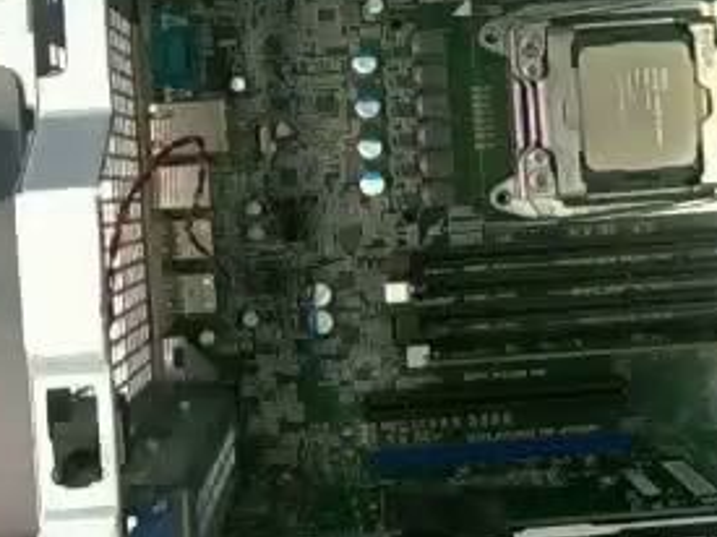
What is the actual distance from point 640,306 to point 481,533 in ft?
0.731

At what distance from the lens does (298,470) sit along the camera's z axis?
14.34 inches

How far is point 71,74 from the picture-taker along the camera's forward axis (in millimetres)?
219

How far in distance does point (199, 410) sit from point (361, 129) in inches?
4.22

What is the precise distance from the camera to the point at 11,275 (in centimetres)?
37.0

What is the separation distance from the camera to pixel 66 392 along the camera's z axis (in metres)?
0.209

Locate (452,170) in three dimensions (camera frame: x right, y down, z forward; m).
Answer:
(0.032, -0.034, 0.353)

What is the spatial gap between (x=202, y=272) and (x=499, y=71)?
0.122 metres

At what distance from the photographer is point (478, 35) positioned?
0.351 m

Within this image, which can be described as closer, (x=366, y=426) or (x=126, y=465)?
(x=126, y=465)

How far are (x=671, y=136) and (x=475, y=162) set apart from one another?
0.067 metres

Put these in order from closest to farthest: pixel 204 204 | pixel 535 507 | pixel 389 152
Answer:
pixel 535 507 → pixel 204 204 → pixel 389 152

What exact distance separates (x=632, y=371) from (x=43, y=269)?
0.223m

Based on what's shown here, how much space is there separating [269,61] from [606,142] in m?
0.118

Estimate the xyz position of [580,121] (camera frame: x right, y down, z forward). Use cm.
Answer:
(7.6, -5.0, 34.8)

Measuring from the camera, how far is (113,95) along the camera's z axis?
0.227 meters

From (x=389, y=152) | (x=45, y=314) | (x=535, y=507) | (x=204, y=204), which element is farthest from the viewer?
(x=389, y=152)

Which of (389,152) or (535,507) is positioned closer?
(535,507)

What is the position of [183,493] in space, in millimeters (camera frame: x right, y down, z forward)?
(-42, 53, 256)

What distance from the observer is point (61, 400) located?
210 millimetres

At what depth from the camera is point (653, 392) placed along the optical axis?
1.188 ft

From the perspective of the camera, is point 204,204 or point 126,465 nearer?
point 126,465

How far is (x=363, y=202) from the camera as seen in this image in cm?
35.6
